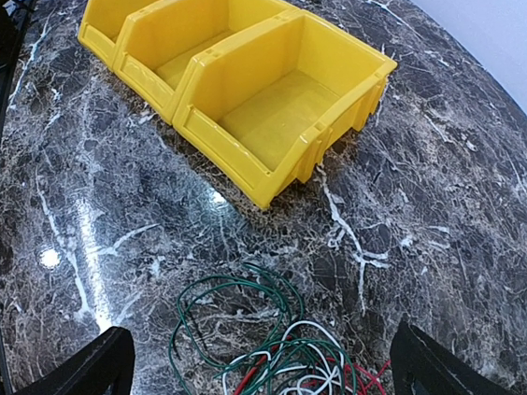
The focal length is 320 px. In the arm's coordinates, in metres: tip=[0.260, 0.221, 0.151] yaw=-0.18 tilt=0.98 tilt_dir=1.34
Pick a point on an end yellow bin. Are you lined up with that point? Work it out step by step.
End yellow bin: pixel (268, 97)
Spot straight below the gripper: (251, 352)
Offset right in the picture ≈ 0.017 m
Offset up in the picture ≈ 0.250 m
Picture right, in the arm's axes = (cos(yaw), sin(yaw)) = (cos(-0.18), sin(-0.18)) = (0.984, -0.179)
Picture up, in the arm's axes = (-sin(yaw), cos(yaw)) = (0.179, 0.984)
Move = offset right · picture right + offset up · picture up = 0.017 · (0.984, -0.179) + 0.250 · (0.179, 0.984) = (0.061, 0.243) m
Goal = tip + move = (0.260, 0.221) + (0.061, 0.243) = (0.321, 0.464) m
Length of the move = √(0.061² + 0.243²) = 0.251 m
Lined up (within 0.02 m)? 0.251 ≥ 0.02, so no
